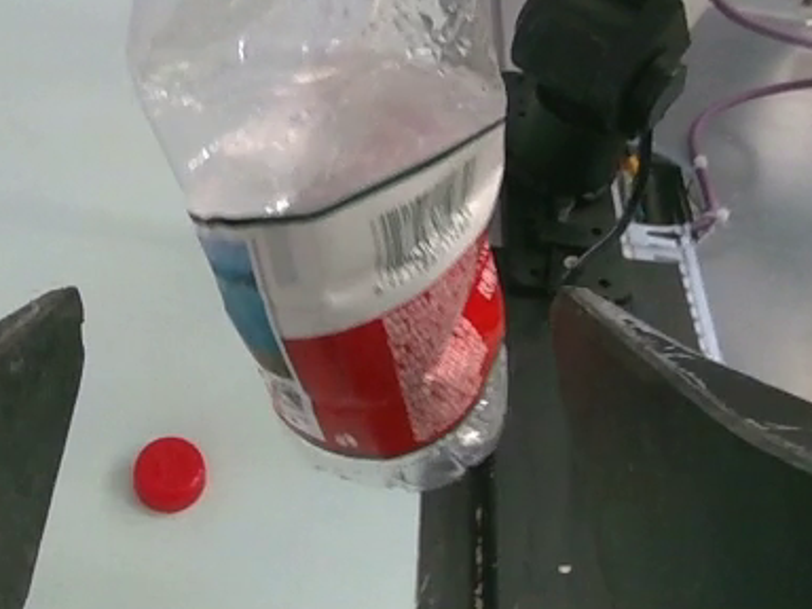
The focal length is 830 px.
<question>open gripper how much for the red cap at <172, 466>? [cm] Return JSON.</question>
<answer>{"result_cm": 3}</answer>
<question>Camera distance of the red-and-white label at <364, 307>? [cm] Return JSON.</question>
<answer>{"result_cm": 15}</answer>
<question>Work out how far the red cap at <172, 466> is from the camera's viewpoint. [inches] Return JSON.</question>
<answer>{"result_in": 14}</answer>
